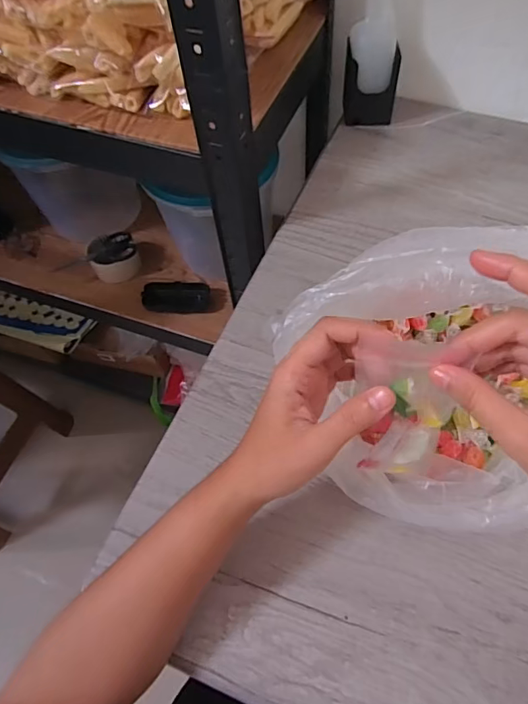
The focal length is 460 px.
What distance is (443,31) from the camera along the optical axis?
55.8cm

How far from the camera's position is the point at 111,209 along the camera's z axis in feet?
3.011

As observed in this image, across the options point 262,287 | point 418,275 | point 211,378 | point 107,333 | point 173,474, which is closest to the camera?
point 418,275

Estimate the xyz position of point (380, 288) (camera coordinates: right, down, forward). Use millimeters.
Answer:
(72, -39, 284)

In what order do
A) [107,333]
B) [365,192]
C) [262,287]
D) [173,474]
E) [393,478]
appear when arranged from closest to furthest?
[393,478] → [173,474] → [262,287] → [365,192] → [107,333]

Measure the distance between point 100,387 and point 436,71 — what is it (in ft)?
3.477

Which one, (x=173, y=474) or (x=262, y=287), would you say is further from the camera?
(x=262, y=287)

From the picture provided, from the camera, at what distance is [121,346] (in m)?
1.084

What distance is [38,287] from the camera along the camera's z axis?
0.862 metres

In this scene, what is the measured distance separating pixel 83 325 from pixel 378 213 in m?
0.823

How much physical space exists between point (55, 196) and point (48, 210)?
0.099ft

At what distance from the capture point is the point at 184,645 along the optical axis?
30.6 centimetres

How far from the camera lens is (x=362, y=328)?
0.241 meters

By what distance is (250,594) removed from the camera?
1.052 ft

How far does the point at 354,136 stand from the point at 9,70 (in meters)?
0.390

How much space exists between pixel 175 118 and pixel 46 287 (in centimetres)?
51.1

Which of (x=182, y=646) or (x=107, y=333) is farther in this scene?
(x=107, y=333)

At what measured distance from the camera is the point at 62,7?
42.1 cm

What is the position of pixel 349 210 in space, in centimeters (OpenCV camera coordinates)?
(9.8, -15.9, 52.4)

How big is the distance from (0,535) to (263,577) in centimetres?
100.1

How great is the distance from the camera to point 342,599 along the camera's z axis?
1.034 ft

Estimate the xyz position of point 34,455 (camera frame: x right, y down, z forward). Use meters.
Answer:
(-0.527, 0.243, 1.093)
